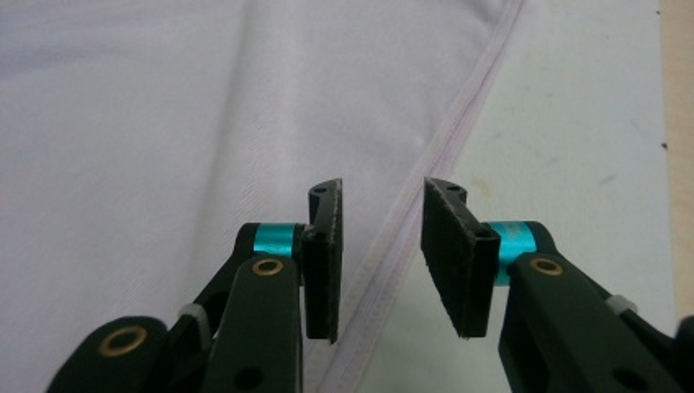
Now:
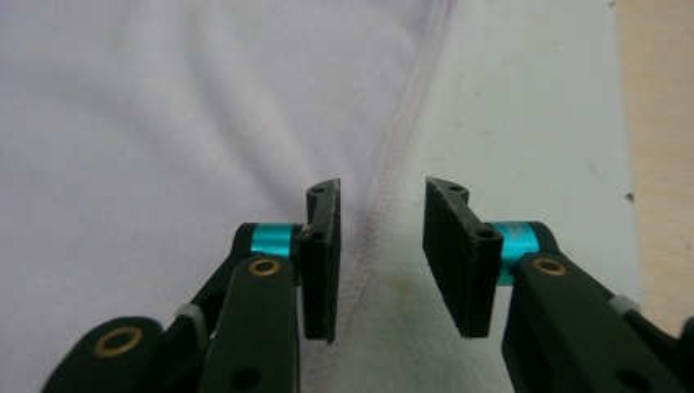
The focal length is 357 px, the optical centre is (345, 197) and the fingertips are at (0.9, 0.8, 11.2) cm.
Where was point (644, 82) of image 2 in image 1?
[683, 76]
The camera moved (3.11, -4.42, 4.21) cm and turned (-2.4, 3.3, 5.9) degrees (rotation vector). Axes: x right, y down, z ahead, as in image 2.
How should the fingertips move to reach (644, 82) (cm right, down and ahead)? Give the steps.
Same point in image 1: (683, 76)
Lens distortion: small
Without the rotation = (683, 76) rotated by (2.4, -3.3, -5.9) degrees = (637, 33)
Disparity in y = 33 - 82 = -49 px
Pixels from centre = 33 - 197 = -164 px
Depth = (focal length × move down - pixels from centre × move ahead) / disparity = (357 × (-4.42) - (-164) × 4.21) / (-49) = (-1577.94 - (-690.44)) / (-49) = -887.5 / (-49) = 18.1 cm
Right of the camera ≈ 15.3 cm
Down from the camera ≈ -5.9 cm
Offset = (right, down, depth) - fingertips = (15.3, -5.9, 18.1) - (0.9, 0.8, 11.2) = (14.4, -6.7, 6.9) cm
Between the fingers? no
